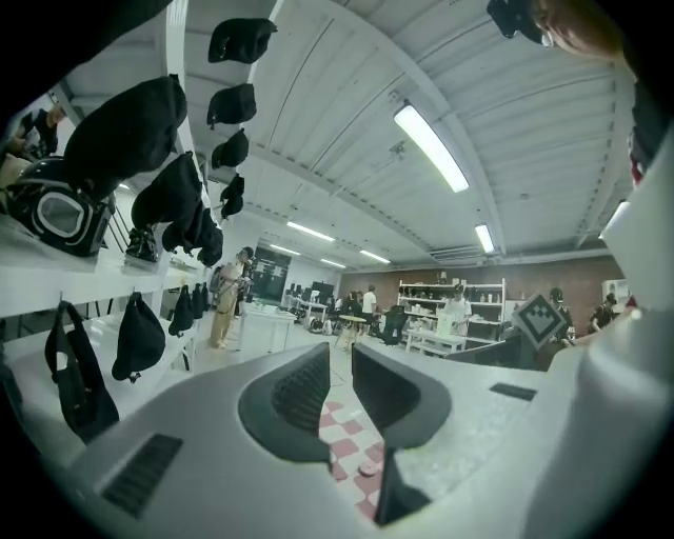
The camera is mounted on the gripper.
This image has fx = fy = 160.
Operator: The spot at (461,160) is how far from the camera? Reply in plain English.
Robot: The spot at (461,160) appears at a camera distance of 1.30m.
Operator: How far is the spot at (264,245) from me, looking through this camera? Reply in plain English.
Robot: The z-distance from the camera to the spot at (264,245) is 4.40m.
Operator: Depth estimate for the spot at (337,263), please. Reply in plain English.
Robot: The photo places the spot at (337,263) at a depth of 4.93m.
Operator: Estimate the distance from the camera to the spot at (405,285). Reply in plain English.
Robot: From the viewpoint of this photo, the spot at (405,285) is 4.58m away.
